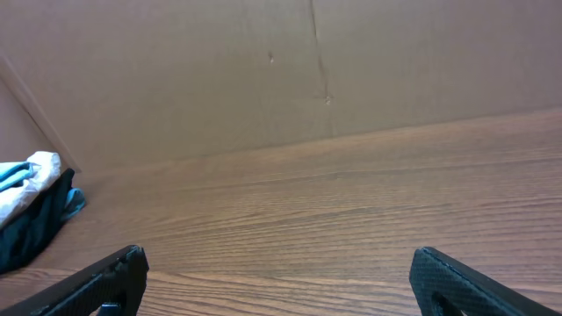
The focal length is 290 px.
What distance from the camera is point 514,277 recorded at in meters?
0.254

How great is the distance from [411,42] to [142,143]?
697mm

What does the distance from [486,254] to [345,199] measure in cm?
18.1

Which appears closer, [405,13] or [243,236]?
[243,236]

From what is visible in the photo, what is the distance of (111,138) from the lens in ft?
2.651

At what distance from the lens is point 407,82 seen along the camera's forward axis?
553 millimetres

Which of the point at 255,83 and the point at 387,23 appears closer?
the point at 387,23

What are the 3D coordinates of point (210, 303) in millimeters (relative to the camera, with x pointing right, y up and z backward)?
(-77, -165, -320)

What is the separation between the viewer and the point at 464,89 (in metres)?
0.532

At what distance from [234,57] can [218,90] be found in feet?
0.287

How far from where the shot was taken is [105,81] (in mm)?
722

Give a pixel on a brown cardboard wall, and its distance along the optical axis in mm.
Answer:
(263, 70), 614 mm

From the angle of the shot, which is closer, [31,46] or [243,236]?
[243,236]

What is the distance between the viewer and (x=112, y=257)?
80 mm

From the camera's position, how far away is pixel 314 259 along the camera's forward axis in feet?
1.105

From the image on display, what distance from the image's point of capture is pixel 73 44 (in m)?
0.695

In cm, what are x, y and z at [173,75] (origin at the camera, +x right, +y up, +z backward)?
(-24.7, 19.1, -66.9)

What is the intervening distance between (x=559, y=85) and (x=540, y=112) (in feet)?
0.182
